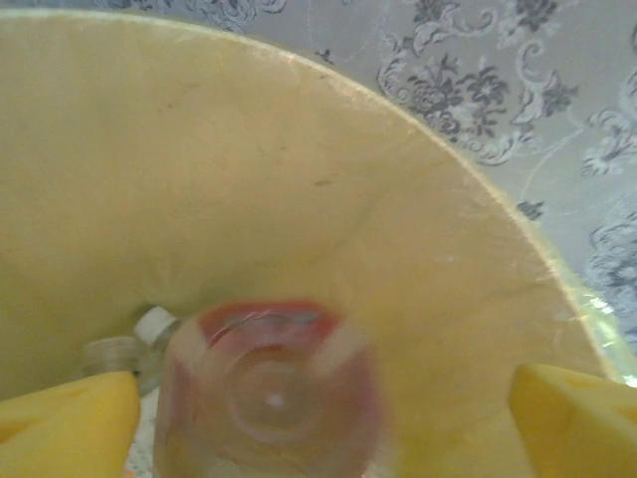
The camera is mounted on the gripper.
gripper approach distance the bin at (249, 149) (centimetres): 9.6
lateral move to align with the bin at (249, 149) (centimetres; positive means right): -3.1
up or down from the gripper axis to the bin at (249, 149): up
